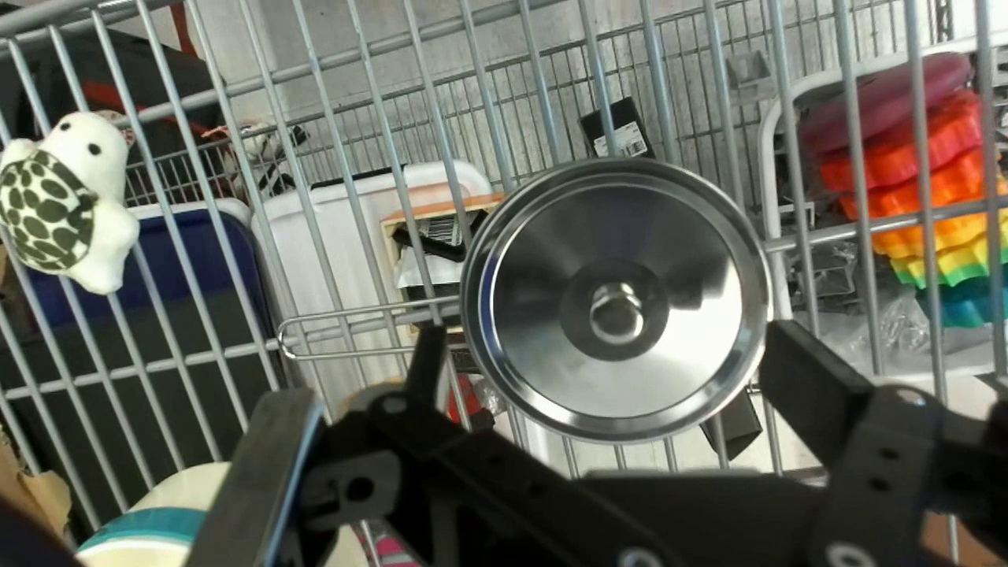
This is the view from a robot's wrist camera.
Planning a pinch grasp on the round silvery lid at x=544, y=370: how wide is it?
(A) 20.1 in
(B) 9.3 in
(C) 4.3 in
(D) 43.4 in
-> C
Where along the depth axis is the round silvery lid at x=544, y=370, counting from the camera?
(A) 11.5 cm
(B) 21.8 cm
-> B
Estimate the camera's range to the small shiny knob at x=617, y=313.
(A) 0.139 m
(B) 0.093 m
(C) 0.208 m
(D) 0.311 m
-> C
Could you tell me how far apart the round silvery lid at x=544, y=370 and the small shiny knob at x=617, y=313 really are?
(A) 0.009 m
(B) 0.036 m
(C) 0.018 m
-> B
